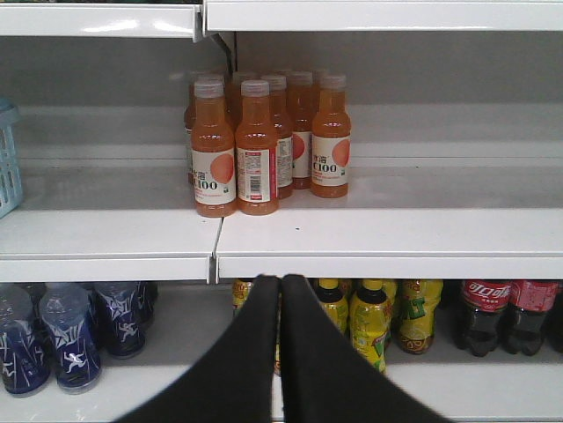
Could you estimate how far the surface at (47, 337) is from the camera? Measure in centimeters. Somewhere near 73.6 centimeters.
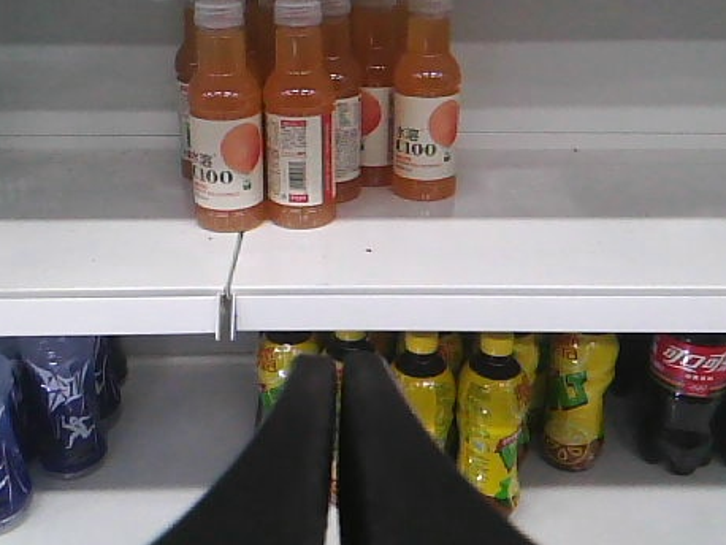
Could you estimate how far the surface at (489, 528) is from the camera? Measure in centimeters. Somewhere near 7.6 centimeters.
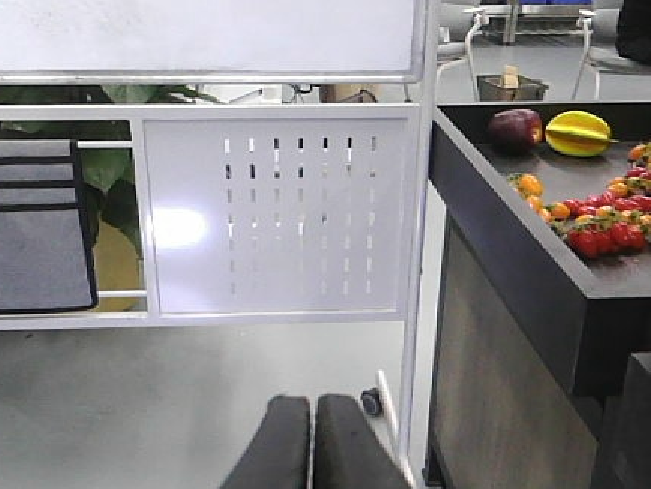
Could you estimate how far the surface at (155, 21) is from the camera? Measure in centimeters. Somewhere near 109.3 centimeters.
